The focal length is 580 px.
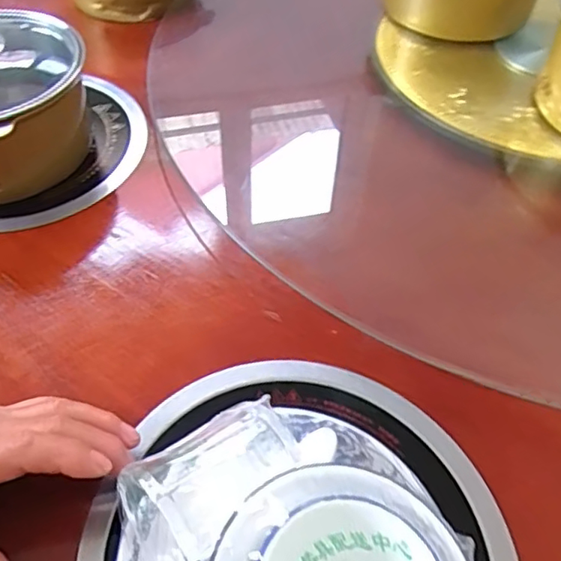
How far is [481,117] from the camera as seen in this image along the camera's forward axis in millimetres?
511

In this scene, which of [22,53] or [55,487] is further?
[22,53]

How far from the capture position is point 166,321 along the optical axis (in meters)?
0.40

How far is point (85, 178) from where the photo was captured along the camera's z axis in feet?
1.53

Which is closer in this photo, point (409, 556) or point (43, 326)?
point (409, 556)

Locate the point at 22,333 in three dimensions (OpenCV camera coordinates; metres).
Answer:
(-0.173, 0.035, 0.376)

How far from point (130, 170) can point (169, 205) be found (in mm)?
60

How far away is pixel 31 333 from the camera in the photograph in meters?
0.38

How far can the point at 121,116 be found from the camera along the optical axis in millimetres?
518

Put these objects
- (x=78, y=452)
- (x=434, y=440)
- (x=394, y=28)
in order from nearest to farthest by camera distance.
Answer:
(x=78, y=452) → (x=434, y=440) → (x=394, y=28)

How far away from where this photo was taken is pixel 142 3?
24.62 inches

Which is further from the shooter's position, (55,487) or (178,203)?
(178,203)

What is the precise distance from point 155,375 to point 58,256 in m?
0.13

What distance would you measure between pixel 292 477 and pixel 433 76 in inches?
16.72

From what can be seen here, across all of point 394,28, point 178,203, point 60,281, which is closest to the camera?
point 60,281

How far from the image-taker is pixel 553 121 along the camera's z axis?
517mm

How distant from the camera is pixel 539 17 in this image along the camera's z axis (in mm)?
605

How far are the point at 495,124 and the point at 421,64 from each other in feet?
0.37

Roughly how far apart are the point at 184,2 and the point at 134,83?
0.14m

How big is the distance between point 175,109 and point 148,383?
1.45 metres

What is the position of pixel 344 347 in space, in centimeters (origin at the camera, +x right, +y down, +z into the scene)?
(4.1, 4.4, 38.9)

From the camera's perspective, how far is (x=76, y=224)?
440mm

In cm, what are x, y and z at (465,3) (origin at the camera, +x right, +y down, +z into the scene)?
(18.0, -27.2, 56.5)
